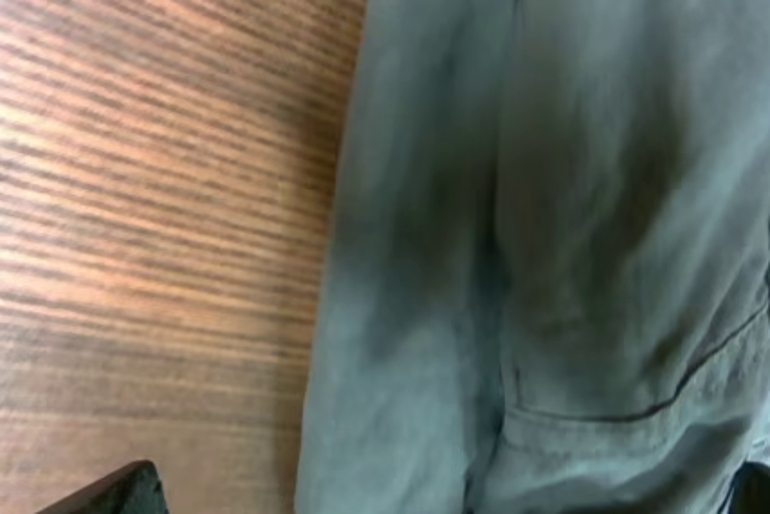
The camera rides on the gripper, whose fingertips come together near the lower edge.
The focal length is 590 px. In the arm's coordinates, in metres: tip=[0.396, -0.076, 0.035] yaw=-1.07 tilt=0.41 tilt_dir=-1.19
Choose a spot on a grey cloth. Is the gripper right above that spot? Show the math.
Grey cloth: at (677, 258)
Spot straight below the gripper: (368, 343)
Gap right in the image ≈ 0.077 m
Gap up in the image ≈ 0.011 m
Image right, in the arm's axes = (cos(yaw), sin(yaw)) = (cos(-1.07), sin(-1.07)) = (0.480, -0.877)
Image up, in the arm's axes = (-sin(yaw), cos(yaw)) = (0.877, 0.480)
Move = gap right × image right + gap up × image up = 0.077 × (0.480, -0.877) + 0.011 × (0.877, 0.480) = (0.047, -0.062) m
Goal = tip + move = (0.396, -0.076) + (0.047, -0.062) = (0.443, -0.138) m
Length of the move = √(0.047² + (-0.062)²) = 0.078 m
Lined up (within 0.02 m)? 0.078 ≥ 0.02, so no
